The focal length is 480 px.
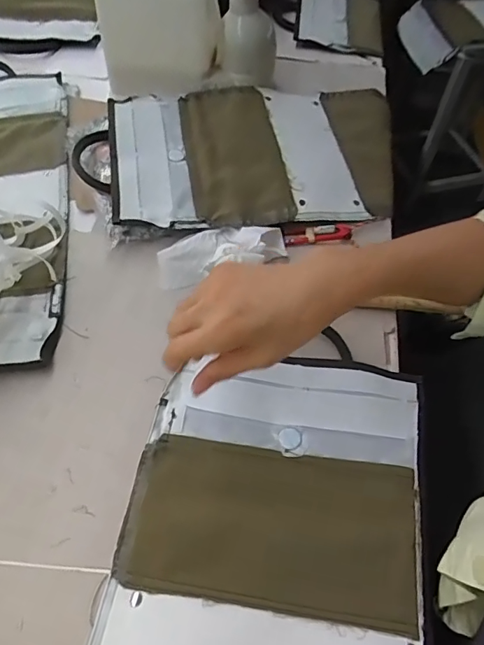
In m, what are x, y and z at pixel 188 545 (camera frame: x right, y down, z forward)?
(-0.042, 0.175, 0.381)

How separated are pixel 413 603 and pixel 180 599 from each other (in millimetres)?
172

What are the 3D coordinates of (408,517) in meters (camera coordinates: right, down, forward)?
(0.133, 0.156, 0.387)

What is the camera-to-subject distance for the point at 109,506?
0.41 meters

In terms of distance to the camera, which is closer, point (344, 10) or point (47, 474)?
point (47, 474)

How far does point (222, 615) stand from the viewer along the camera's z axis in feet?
1.17

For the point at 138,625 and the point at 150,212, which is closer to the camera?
the point at 138,625

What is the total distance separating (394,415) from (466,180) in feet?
5.47

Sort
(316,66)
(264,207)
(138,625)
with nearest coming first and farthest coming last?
(138,625) → (264,207) → (316,66)

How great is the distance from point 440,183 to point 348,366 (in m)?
1.54

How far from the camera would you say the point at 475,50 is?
136.2cm

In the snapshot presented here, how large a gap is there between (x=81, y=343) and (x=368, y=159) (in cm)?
45.1

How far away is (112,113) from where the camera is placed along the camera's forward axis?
2.162 feet

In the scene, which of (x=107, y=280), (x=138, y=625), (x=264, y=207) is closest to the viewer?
(x=138, y=625)

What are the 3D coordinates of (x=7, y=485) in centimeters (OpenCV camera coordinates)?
(-20.4, 14.2, 42.0)

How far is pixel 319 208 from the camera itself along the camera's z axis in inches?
23.55

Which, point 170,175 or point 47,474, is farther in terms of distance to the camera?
point 170,175

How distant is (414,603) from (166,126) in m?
0.61

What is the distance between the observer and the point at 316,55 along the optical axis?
87.5cm

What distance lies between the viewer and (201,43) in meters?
0.68

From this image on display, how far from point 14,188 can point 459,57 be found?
4.269 feet

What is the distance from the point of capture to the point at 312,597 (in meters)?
0.36

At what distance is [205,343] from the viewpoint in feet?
1.08
